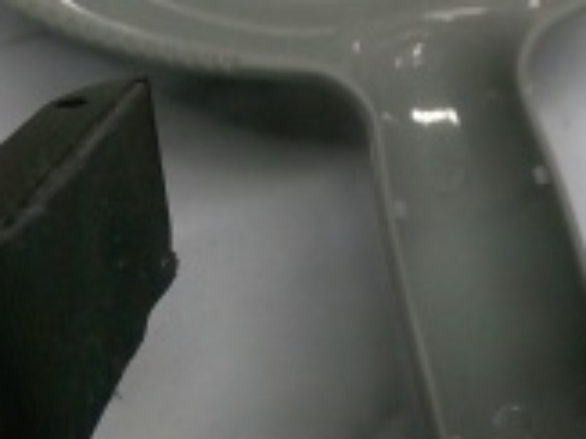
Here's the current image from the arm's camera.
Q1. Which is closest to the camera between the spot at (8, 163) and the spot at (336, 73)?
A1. The spot at (8, 163)

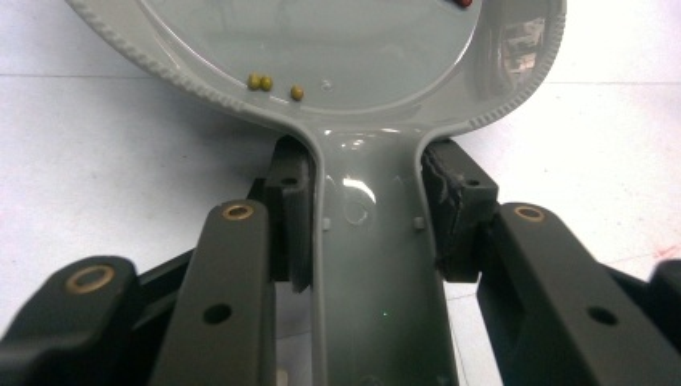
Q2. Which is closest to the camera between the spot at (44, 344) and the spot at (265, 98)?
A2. The spot at (44, 344)

